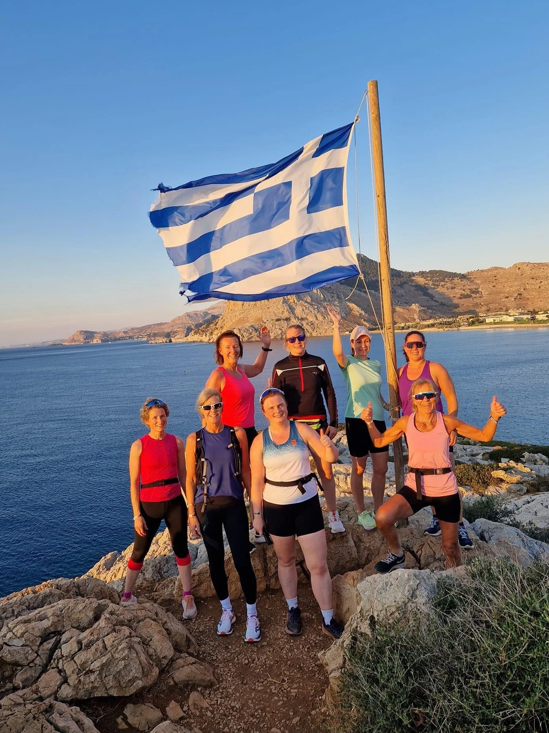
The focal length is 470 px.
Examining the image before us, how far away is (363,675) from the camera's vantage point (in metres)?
3.33

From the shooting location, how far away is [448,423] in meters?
4.61

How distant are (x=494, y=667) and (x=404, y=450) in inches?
1048

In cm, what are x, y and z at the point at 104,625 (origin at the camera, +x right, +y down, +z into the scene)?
(-154, 234, 429)

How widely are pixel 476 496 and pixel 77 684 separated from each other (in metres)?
14.2

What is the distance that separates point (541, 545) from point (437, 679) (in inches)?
140

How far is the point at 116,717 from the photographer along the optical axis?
387 cm

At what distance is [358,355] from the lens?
5.71 meters

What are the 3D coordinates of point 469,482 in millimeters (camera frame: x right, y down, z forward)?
(7969, 4720, 19310)

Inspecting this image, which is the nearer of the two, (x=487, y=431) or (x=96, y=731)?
(x=96, y=731)

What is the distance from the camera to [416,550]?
214 inches

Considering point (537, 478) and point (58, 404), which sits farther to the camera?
point (58, 404)

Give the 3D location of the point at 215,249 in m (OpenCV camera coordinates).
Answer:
(-0.95, -1.89, 7.64)

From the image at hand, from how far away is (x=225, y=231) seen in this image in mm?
7568

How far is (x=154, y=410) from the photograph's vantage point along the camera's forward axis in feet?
16.5

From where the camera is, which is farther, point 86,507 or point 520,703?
point 86,507

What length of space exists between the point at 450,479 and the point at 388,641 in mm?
1634

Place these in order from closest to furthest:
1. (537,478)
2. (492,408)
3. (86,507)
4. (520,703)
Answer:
(520,703)
(492,408)
(537,478)
(86,507)

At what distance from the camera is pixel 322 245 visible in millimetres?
6679

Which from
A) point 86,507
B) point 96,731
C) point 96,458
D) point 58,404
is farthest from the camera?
point 58,404

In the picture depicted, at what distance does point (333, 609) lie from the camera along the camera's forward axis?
4855 millimetres

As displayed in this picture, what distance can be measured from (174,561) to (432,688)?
483 centimetres

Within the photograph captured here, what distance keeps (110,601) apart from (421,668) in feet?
10.9
